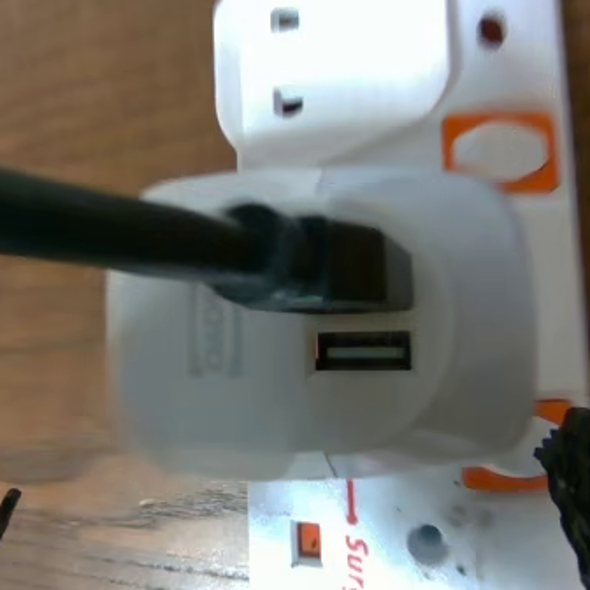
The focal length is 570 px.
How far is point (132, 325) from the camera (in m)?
0.091
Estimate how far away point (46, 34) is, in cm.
17.6
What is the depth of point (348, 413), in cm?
7.9
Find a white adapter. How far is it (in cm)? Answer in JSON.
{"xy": [269, 395], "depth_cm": 8.2}
